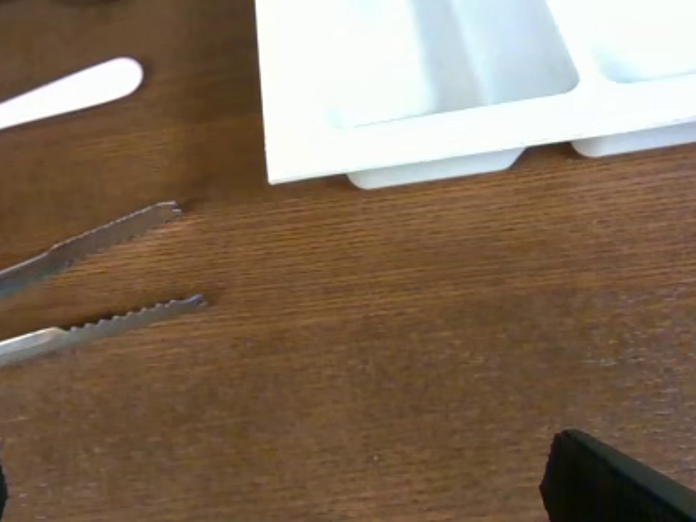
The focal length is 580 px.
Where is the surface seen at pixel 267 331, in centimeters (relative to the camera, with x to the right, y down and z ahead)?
(-2.7, 2.3, 19.0)

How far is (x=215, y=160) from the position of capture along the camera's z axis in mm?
224

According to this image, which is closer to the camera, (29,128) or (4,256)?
(4,256)

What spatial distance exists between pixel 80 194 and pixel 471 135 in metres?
0.151

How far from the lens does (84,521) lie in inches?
6.51

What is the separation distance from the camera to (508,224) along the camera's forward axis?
20.4 centimetres

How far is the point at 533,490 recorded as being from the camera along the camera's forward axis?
0.544ft

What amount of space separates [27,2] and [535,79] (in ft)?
0.821

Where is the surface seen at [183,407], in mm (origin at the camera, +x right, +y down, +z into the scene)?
(-53, 47, 180)

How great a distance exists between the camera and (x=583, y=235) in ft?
0.658

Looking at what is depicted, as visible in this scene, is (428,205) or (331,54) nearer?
(428,205)

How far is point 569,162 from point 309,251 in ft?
0.318

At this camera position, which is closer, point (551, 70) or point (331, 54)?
point (551, 70)

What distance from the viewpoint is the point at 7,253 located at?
0.210 m

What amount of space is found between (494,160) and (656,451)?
10.1 centimetres

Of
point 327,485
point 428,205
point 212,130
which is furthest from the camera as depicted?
point 212,130

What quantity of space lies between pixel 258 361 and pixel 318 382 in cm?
2.1

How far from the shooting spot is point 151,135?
0.232 m

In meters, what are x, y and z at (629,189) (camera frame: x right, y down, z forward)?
(0.095, -0.024, 0.208)

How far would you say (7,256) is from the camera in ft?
0.687

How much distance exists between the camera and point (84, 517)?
0.166 meters

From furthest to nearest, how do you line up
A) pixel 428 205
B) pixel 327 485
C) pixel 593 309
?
1. pixel 428 205
2. pixel 593 309
3. pixel 327 485

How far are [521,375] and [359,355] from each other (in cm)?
4.9
